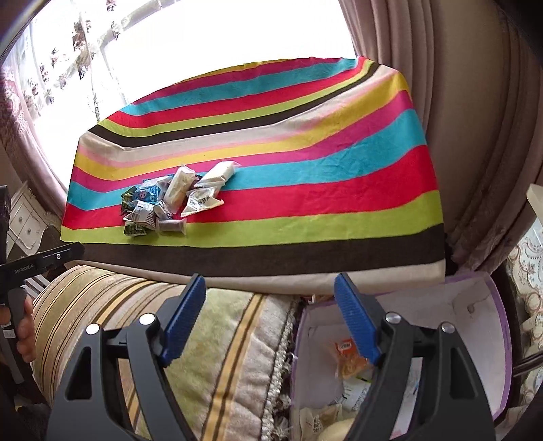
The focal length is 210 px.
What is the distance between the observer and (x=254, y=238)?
10.59 inches

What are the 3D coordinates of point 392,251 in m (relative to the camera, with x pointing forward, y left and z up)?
(0.220, -0.146, -0.034)

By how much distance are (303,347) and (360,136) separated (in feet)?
1.081

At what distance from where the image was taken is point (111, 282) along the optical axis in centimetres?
22.3

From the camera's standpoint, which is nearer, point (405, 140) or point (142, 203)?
point (405, 140)

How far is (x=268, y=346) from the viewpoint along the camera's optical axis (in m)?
0.175

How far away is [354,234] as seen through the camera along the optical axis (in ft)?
0.808

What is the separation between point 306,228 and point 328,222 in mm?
31

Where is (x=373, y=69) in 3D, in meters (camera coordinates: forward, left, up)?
(0.329, -0.227, 0.343)

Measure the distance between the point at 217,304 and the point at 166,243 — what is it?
0.481 ft

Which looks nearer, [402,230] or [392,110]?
[402,230]

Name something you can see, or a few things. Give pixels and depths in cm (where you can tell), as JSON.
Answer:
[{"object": "purple-rimmed white box", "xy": [502, 322]}, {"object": "orange bun packet", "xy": [349, 363], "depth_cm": 21.7}, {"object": "tasselled cushion", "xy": [221, 339], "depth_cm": 16.0}, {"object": "white drawer cabinet", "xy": [26, 221]}]

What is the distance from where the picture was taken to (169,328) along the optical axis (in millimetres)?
69

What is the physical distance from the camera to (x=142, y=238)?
0.306 meters

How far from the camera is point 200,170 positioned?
0.406m

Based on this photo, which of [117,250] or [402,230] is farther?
[117,250]

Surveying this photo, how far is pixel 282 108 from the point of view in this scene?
1.613ft

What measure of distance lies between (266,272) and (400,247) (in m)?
0.168
